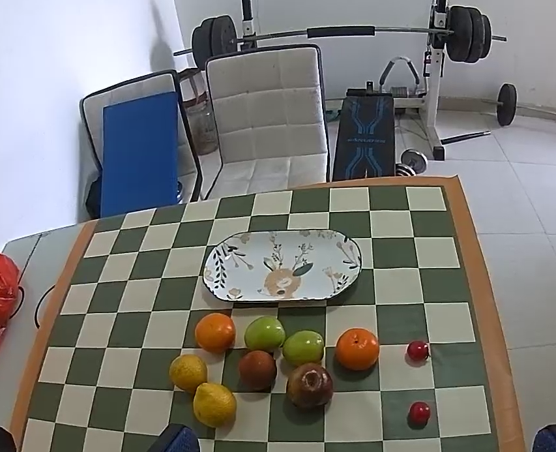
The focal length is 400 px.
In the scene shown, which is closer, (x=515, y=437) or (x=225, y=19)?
(x=515, y=437)

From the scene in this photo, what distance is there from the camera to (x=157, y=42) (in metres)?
2.00

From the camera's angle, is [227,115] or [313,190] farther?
[227,115]

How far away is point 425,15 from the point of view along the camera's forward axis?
2045mm

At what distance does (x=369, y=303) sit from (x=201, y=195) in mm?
1009

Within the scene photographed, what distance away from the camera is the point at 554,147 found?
6.804 ft

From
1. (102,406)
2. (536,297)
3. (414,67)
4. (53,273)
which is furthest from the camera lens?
(414,67)

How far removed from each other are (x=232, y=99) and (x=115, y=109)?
1.409ft

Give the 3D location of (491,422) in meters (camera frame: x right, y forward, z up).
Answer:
(0.289, 0.446, -0.266)

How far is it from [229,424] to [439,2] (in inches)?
81.92

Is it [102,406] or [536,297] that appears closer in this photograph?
[102,406]

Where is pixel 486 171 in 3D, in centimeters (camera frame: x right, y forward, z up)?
(109.1, 194.8, 33.6)

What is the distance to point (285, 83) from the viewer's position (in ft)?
4.39

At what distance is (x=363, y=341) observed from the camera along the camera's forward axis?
53.7cm

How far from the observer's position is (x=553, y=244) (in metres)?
1.52

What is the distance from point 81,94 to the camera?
1.39m

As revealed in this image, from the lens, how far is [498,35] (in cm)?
205.0

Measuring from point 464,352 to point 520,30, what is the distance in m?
2.38

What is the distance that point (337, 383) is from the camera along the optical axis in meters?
0.54

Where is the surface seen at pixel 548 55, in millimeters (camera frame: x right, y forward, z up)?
(1647, 2046, 1239)

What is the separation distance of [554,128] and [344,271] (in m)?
2.47

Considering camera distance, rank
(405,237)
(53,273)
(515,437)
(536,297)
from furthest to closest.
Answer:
(536,297) > (53,273) > (405,237) > (515,437)

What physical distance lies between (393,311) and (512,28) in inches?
91.43
